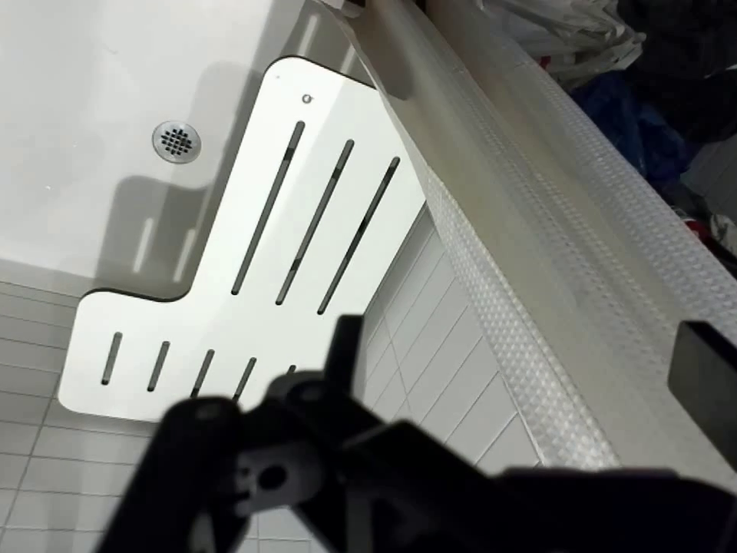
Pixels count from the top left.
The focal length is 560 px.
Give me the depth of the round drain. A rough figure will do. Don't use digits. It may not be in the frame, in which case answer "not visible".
one hundred forty-five centimetres
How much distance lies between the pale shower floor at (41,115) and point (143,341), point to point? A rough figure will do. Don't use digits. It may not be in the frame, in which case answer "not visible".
sixty-one centimetres
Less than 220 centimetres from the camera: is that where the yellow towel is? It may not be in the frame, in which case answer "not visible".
not visible
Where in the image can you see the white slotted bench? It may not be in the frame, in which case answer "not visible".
(285,231)
